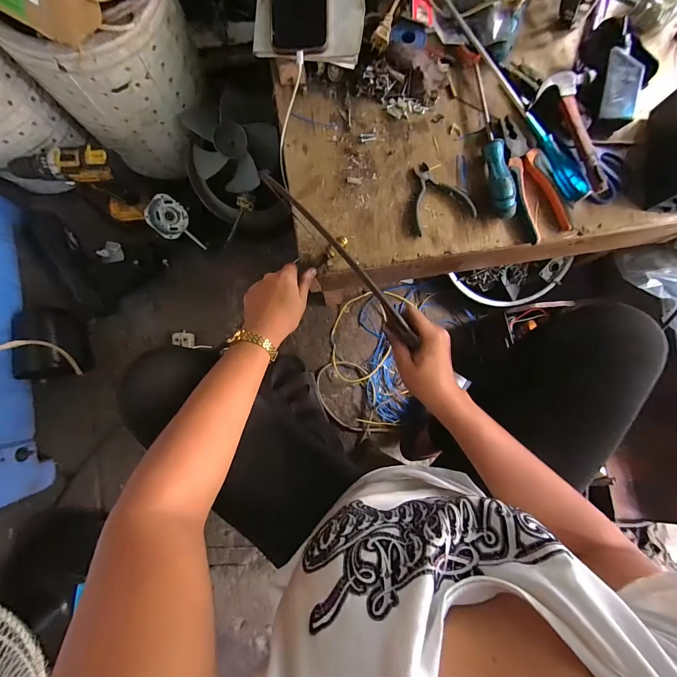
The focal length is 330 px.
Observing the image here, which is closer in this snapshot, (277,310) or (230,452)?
(230,452)

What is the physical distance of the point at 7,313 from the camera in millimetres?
721

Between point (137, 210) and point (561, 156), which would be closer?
point (561, 156)

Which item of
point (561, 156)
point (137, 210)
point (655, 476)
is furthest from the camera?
point (137, 210)

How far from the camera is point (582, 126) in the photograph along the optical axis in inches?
17.99

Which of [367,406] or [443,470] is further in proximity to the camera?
[367,406]

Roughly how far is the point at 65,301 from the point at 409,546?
0.865 metres

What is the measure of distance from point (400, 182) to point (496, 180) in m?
0.134

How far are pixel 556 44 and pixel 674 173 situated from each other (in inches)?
10.55

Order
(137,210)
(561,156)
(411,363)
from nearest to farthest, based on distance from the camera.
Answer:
(411,363) → (561,156) → (137,210)

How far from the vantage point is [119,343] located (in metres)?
0.785

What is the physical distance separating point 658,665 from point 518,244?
447mm

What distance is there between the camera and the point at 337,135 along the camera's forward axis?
1.613 ft

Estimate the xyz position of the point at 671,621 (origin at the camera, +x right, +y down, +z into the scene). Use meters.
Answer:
(0.216, 0.183, 0.212)

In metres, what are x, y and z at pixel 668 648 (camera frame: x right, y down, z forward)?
(0.182, 0.171, 0.181)

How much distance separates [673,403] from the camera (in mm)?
613

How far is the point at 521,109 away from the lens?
0.474 metres

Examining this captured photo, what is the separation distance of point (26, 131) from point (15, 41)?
0.207m

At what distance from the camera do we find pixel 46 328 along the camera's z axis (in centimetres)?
72.7

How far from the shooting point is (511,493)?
1.186 ft

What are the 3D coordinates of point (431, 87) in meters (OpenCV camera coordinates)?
(0.138, -0.373, 0.487)

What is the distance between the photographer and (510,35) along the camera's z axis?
47.2cm

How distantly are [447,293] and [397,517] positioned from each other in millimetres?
627
